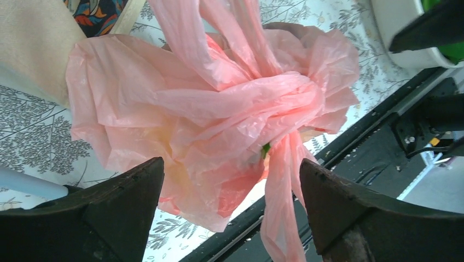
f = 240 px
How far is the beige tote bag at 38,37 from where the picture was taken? 14.2 cm
